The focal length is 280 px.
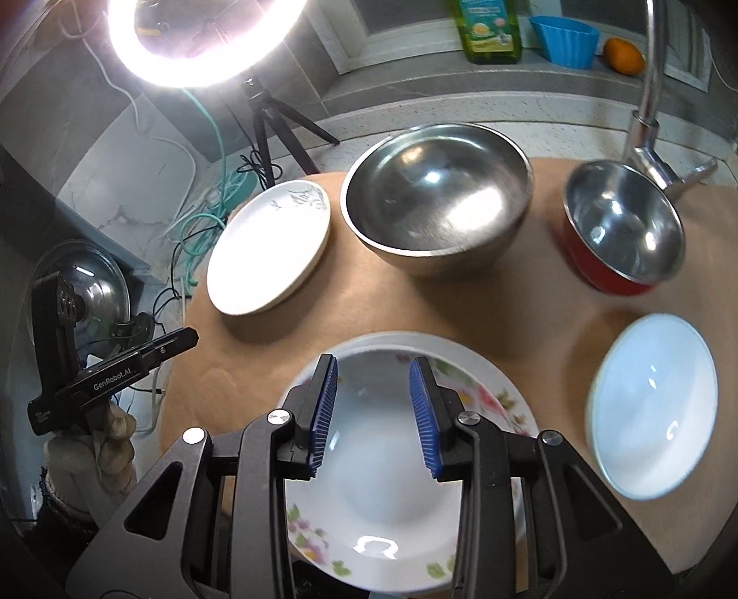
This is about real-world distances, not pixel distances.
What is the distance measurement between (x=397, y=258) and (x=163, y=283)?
1.792 ft

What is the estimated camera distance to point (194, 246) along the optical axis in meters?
0.49

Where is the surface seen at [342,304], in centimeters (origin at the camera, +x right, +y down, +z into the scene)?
(-2.5, 1.0, 25.5)

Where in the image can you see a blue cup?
[565,41]

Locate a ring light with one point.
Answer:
(202, 41)

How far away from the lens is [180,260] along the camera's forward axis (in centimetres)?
50.2

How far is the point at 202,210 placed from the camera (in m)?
0.45

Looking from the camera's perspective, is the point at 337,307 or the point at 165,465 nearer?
the point at 165,465

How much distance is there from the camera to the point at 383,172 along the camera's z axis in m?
0.24

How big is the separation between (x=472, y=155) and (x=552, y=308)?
14.1 centimetres

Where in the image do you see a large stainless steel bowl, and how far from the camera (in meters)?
(436, 196), 0.234 meters

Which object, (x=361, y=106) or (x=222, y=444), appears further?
(x=361, y=106)

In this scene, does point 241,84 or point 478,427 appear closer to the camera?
point 478,427

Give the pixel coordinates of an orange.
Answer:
(623, 55)

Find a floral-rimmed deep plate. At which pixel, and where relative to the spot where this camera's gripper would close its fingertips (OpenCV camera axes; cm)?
(392,515), offset (1.5, 12.2, 2.9)

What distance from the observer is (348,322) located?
0.804 feet

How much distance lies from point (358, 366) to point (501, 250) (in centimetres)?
12.8

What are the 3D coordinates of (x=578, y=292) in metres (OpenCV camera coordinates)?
(0.161, -0.001, 0.179)

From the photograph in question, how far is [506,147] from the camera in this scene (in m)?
0.18

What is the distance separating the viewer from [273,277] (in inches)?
12.03

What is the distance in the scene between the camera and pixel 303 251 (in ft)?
1.00

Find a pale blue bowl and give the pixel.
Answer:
[654, 414]

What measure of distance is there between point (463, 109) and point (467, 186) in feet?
0.73
